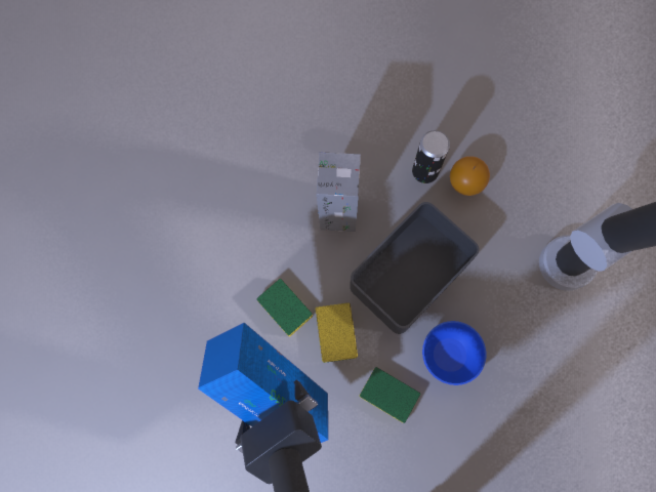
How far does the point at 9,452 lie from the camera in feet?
3.483

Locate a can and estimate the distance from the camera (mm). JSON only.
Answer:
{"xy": [431, 156], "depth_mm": 1054}

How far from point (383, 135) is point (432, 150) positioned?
0.179m

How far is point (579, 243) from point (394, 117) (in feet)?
1.509

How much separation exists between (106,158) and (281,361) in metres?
0.616

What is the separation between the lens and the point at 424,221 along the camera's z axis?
1.155 meters

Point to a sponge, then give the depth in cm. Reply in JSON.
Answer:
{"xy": [336, 332], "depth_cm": 107.9}

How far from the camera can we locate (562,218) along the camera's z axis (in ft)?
3.787

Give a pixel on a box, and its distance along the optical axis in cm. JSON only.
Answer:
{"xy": [255, 378], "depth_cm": 79.3}

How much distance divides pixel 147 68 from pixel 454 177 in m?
0.682

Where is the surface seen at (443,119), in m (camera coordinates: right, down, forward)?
(0.236, -0.259, 1.216)

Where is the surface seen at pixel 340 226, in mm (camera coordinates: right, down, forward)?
(25, -38, 1125)

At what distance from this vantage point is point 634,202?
1160mm

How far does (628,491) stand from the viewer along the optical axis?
1.022 metres

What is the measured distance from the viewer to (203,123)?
4.017 feet

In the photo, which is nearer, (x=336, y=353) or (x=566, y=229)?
(x=336, y=353)

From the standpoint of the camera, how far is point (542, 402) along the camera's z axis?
1064 millimetres

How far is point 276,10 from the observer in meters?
1.293

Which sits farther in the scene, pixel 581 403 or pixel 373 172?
pixel 373 172
